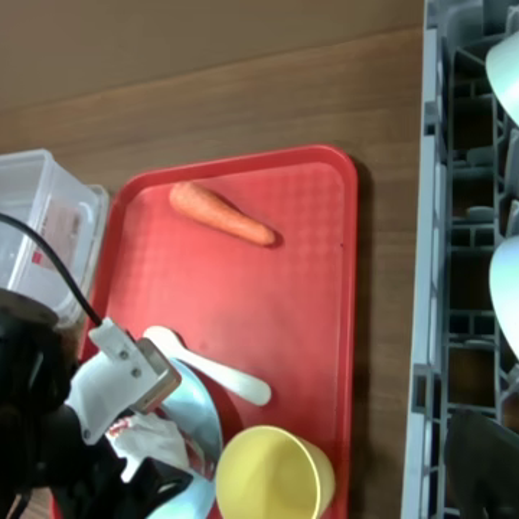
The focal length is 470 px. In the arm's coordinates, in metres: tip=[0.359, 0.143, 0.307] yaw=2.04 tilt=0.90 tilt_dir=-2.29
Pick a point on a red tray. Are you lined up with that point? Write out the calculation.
Red tray: at (254, 302)
Where the gripper would land if lowered straight down: (406, 444)
Offset right in the image: about -0.126 m
Offset up in the image: about 0.129 m
Image right, in the arm's axes = (cos(yaw), sin(yaw)) = (cos(2.04), sin(2.04)) = (-0.452, 0.892)
Image up, in the arm's axes = (-sin(yaw), cos(yaw)) = (-0.892, -0.452)
Move = offset right * image right + offset up * image up = -0.126 * (-0.452, 0.892) + 0.129 * (-0.892, -0.452) = (-0.058, -0.171) m
Goal = tip + move = (0.359, 0.143) + (-0.058, -0.171) = (0.301, -0.028) m
Length of the move = sqrt((-0.058)^2 + (-0.171)^2) = 0.181 m
Lined up (within 0.02 m)? 0.181 >= 0.02, so no
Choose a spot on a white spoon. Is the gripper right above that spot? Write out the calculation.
White spoon: at (241, 382)
Where the gripper would land if lowered straight down: (406, 444)
Offset right in the image: about -0.137 m
Offset up in the image: about 0.052 m
Image right, in the arm's axes = (cos(yaw), sin(yaw)) = (cos(2.04), sin(2.04)) = (-0.452, 0.892)
Image up, in the arm's axes = (-sin(yaw), cos(yaw)) = (-0.892, -0.452)
Move = offset right * image right + offset up * image up = -0.137 * (-0.452, 0.892) + 0.052 * (-0.892, -0.452) = (0.016, -0.146) m
Goal = tip + move = (0.359, 0.143) + (0.016, -0.146) = (0.375, -0.003) m
Length of the move = sqrt(0.016^2 + (-0.146)^2) = 0.147 m
Lined up (within 0.02 m)? 0.147 >= 0.02, so no
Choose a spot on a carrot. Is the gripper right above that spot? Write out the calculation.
Carrot: at (196, 201)
Where the gripper would land if lowered straight down: (406, 444)
Offset right in the image: about -0.177 m
Offset up in the image: about 0.235 m
Image right, in the arm's axes = (cos(yaw), sin(yaw)) = (cos(2.04), sin(2.04)) = (-0.452, 0.892)
Image up, in the arm's axes = (-sin(yaw), cos(yaw)) = (-0.892, -0.452)
Move = offset right * image right + offset up * image up = -0.177 * (-0.452, 0.892) + 0.235 * (-0.892, -0.452) = (-0.130, -0.264) m
Goal = tip + move = (0.359, 0.143) + (-0.130, -0.264) = (0.229, -0.121) m
Length of the move = sqrt((-0.130)^2 + (-0.264)^2) = 0.294 m
Lined up (within 0.02 m)? 0.294 >= 0.02, so no
